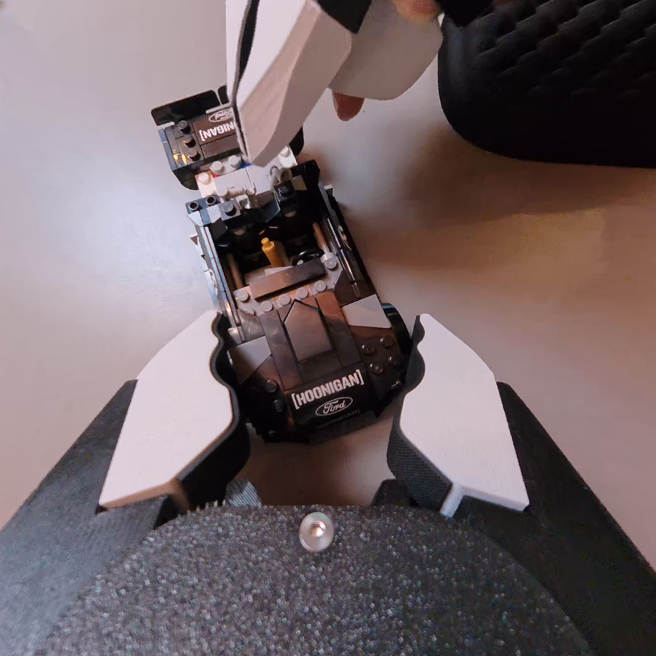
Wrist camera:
Query: What is the direct line distance between the table near (499, 287) and the lego car near (298, 324) in cm? Leave out the unit.
Result: 10.7
Query: Identify whichever of the table near (499, 287) and the lego car near (298, 324) lies farther from the camera.
Result: table
Query: Taking depth into account, what's the distance between point (16, 218) and point (541, 293) in cm? Leave out the unit.
Result: 28.5
Query: What's the distance from my viewpoint to point (522, 203) in cm? Leave out the unit.
Result: 15.9
Query: Depth reading at point (392, 179) in cm? Leave out the unit.
Result: 16.3
Query: How far is point (541, 293) from me, looking through this camera in cm? Leave out the unit.
Result: 14.8
Query: Between point (490, 239) and point (205, 58), which is further from where the shot was taken?
Result: point (205, 58)
